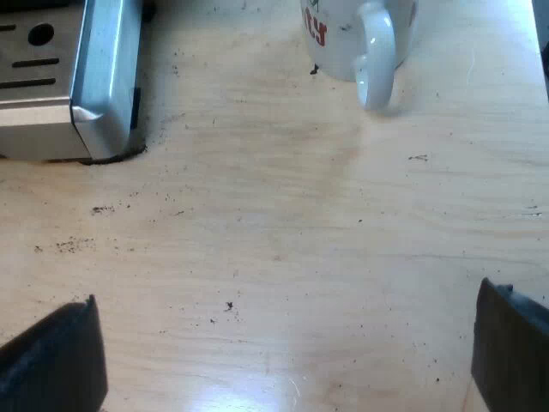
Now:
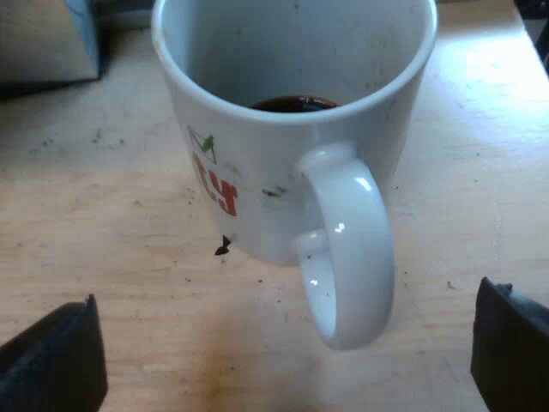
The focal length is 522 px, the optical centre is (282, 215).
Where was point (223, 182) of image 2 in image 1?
[320, 23]
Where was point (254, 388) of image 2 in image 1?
[326, 136]
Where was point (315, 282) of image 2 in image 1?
[362, 82]
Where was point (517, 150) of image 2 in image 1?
[495, 23]
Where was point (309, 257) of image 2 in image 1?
[360, 70]
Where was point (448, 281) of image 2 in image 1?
[437, 93]
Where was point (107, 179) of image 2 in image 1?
[250, 31]
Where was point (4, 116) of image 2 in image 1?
out of view
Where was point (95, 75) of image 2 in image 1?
out of view
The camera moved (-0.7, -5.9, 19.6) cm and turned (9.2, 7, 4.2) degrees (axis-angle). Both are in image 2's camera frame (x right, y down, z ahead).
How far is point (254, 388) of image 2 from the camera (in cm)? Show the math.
Match in image 1: (326, 136)
Lens distortion: small
With the camera's turn undone = (326, 136) rotated by (-9.2, -7, -4.2) degrees = (259, 220)
Shift in y = 220 - 388 = -168 px
Pixels from centre = 220 - 215 = 5 px
Depth = (focal length * move down - pixels from centre * move ahead) / shift = (522 * (-5.9) - 5 * 19.6) / (-168) = (-3079.8 - 98) / (-168) = -3177.8 / (-168) = 18.9 cm
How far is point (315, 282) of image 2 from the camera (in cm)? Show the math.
Match in image 1: (362, 82)
Lens distortion: small
With the camera's turn undone = (362, 82) rotated by (-9.2, -7, -4.2) degrees = (290, 166)
Shift in y = 166 - 282 = -116 px
Pixels from centre = 166 - 215 = -49 px
Depth = (focal length * move down - pixels from centre * move ahead) / shift = (522 * (-5.9) - (-49) * 19.6) / (-116) = (-3079.8 - (-960.4)) / (-116) = -2119.4 / (-116) = 18.3 cm
